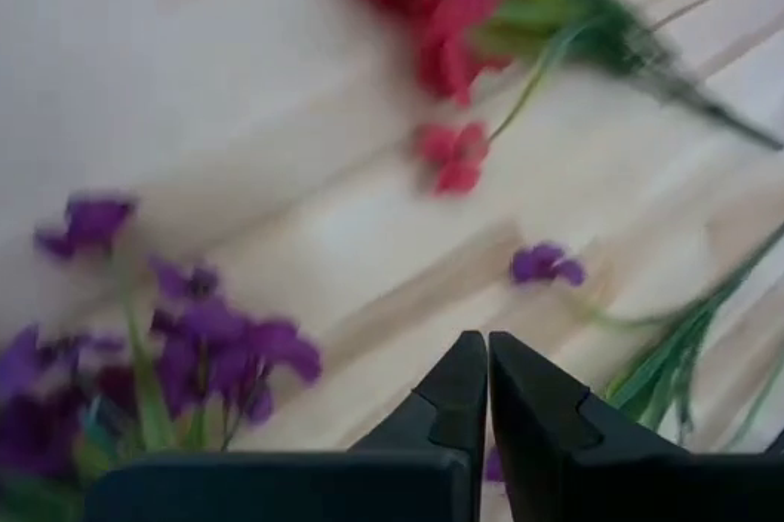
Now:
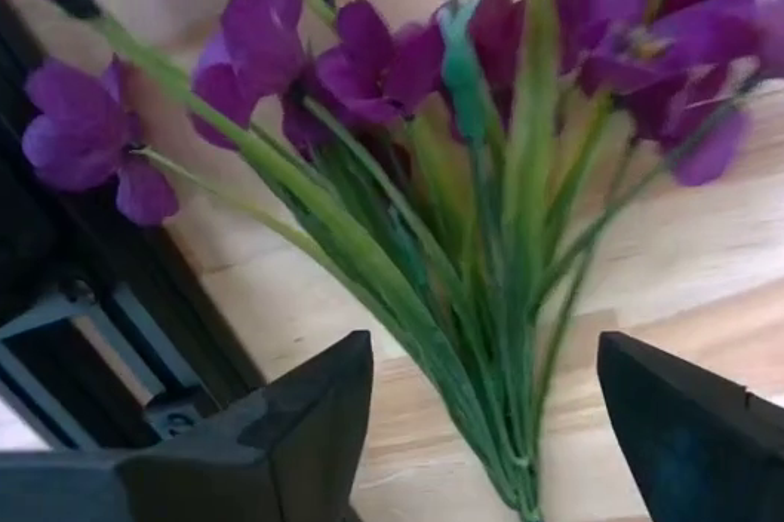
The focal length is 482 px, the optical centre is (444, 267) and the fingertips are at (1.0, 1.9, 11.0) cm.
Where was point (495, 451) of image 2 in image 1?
out of view
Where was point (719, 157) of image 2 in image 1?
[267, 405]
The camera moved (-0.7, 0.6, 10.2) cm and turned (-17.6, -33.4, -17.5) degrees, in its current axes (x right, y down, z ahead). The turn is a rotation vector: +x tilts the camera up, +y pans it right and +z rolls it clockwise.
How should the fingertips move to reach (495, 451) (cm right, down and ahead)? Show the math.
Same point in image 1: out of view, so can't triangulate
Depth by eye ~ 13.9 cm
Right of the camera = (x - centre x) * depth / focal length = (495 - 444) * 13.9 / 482 = 1.5 cm
Down from the camera = (y - centre y) * depth / focal length = (451 - 267) * 13.9 / 482 = 5.3 cm
Offset = (right, down, depth) - fingertips = (1.5, 5.3, 13.9) - (1.0, 1.9, 11.0) = (0.5, 3.4, 2.9) cm
If I closed now, would that point be between the fingertips? no
